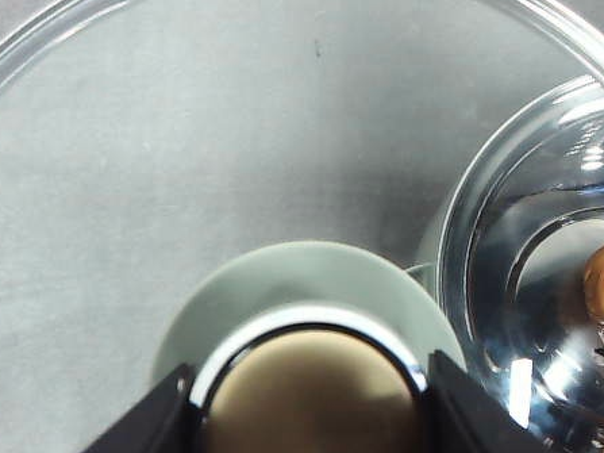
Q: Which has more distance from the camera: the spot at (x=45, y=92) or the spot at (x=192, y=364)?
A: spot at (x=45, y=92)
Q: Can you tell how far the spot at (x=504, y=432) is from the camera? Give it in millimetres.
A: 77
Q: What is the distance between the spot at (x=397, y=27) and the spot at (x=158, y=146), measured point to point? Give it in millimetres.
A: 216
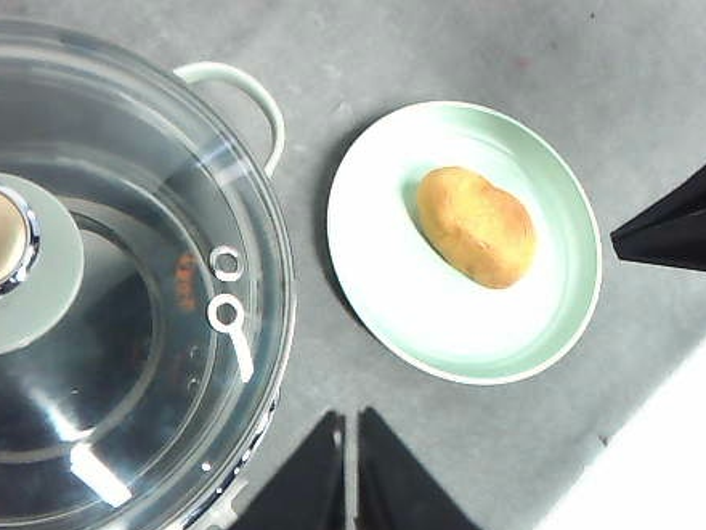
Q: Which has more distance from the camera: the spot at (x=668, y=419) or the spot at (x=26, y=392)?
A: spot at (x=668, y=419)
Q: Can you tell how far the spot at (x=665, y=408) is from the camera? Give it in millimetres.
A: 526
Q: What is the distance between the spot at (x=665, y=408) and the spot at (x=39, y=151), measured point to point? Give it in millimetres.
A: 447
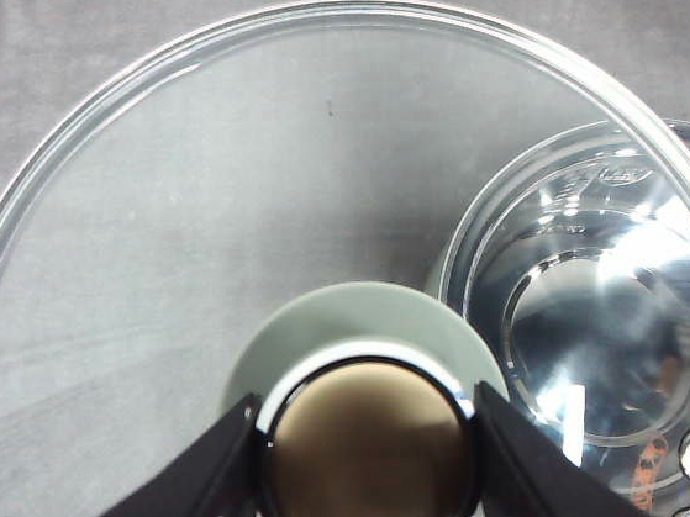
Q: Which has more distance from the camera: the spot at (x=306, y=462) or the spot at (x=29, y=20)?
A: spot at (x=29, y=20)
Q: Can you tell how far the spot at (x=235, y=425) is from the camera? Give it in millimetres.
A: 88
Q: What is the distance between the spot at (x=579, y=268) and the spot at (x=341, y=6), measured point to point? Give it in millimetres.
A: 302
